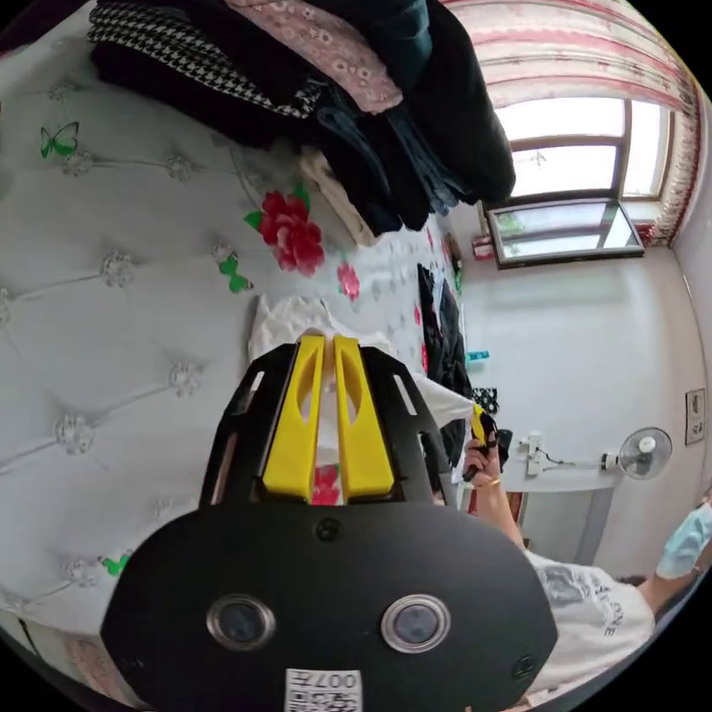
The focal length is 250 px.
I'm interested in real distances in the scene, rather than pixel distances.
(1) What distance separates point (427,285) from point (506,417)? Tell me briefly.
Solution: Going straight from point (427,285) to point (506,417) covers 189.3 cm.
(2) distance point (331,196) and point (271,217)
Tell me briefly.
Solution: Straight-line distance, point (331,196) to point (271,217): 21.4 cm.
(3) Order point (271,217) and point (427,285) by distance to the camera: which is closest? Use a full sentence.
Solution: Between point (427,285) and point (271,217), the nearer to the camera turns out to be point (271,217).
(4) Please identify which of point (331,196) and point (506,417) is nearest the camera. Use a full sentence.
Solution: Between point (331,196) and point (506,417), the one that comes first in depth is point (331,196).
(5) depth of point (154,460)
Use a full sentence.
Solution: Seen from the camera, point (154,460) lies at a depth of 21.5 cm.
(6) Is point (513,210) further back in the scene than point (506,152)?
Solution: Yes.
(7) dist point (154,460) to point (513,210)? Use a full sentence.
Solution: The direct distance between point (154,460) and point (513,210) works out to 343.0 cm.
